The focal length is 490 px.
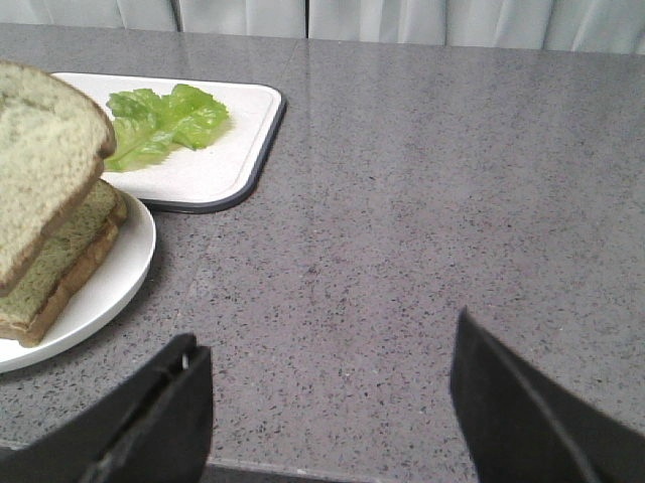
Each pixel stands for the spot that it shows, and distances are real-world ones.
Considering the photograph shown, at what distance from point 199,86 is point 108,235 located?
0.293 metres

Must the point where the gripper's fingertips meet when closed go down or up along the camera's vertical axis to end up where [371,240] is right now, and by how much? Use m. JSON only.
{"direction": "up", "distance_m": 0.023}

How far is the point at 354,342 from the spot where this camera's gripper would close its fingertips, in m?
0.206

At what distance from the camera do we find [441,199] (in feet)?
1.431

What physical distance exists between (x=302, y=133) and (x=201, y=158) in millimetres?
114

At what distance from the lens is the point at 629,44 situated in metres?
0.699

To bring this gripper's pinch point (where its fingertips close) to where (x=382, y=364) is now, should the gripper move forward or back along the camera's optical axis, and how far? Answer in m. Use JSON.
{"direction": "forward", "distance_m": 0.188}

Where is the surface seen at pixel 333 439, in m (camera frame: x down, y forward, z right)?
(0.113, 0.268, 0.007)

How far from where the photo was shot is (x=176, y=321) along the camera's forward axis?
1.079 feet

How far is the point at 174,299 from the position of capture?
0.343m

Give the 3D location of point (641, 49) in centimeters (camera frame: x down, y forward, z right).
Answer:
(-25.3, 70.1, 45.2)

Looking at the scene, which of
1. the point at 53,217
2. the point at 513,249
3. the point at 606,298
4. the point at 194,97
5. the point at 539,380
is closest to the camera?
the point at 539,380

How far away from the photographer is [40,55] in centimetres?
67.8

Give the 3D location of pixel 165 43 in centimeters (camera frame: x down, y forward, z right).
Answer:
(-26.7, 71.7, -22.1)

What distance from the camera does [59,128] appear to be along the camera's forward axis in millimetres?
329

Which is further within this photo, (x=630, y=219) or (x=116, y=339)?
(x=630, y=219)

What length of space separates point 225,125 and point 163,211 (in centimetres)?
14.4

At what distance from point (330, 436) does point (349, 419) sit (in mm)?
15

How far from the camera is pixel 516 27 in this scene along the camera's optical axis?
702 mm

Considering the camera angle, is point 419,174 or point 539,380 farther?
point 419,174

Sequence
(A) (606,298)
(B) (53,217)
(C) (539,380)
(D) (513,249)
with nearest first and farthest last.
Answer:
(C) (539,380) → (B) (53,217) → (A) (606,298) → (D) (513,249)

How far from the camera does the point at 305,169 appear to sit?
47.2 cm

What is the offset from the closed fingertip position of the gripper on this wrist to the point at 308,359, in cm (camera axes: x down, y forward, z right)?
(4.8, 19.1, -1.0)

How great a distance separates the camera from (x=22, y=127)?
0.323 meters

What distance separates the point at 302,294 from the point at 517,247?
0.174 meters

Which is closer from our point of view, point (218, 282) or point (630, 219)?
point (218, 282)
